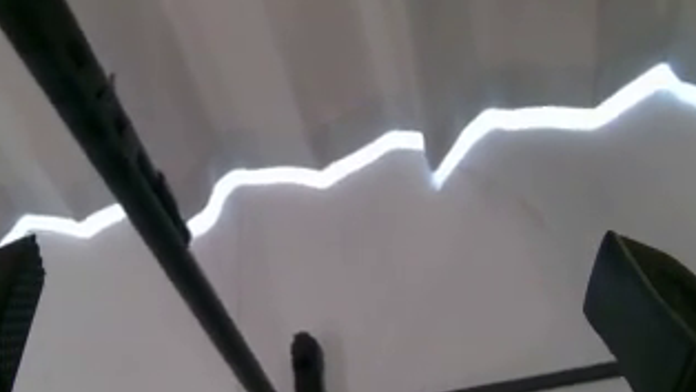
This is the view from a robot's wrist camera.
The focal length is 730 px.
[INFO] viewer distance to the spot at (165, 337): 991 mm
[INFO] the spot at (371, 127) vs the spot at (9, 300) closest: the spot at (9, 300)
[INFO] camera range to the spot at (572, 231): 1002 mm
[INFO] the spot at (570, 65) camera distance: 1035 mm
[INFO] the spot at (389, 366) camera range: 911 mm
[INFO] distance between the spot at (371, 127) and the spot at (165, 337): 453 mm
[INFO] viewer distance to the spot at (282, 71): 1042 mm
